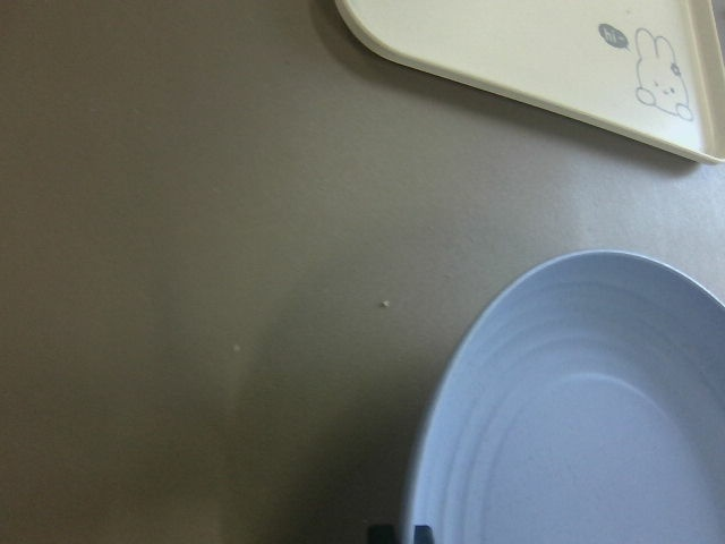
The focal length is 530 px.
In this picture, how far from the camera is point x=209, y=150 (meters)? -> approx. 0.200 m
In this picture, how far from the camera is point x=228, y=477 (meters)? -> approx. 0.177 m
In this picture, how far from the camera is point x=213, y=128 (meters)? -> approx. 0.203 m
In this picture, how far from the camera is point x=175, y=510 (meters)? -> approx. 0.167 m
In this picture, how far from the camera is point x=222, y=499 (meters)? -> approx. 0.174 m
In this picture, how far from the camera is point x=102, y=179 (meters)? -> approx. 0.180 m
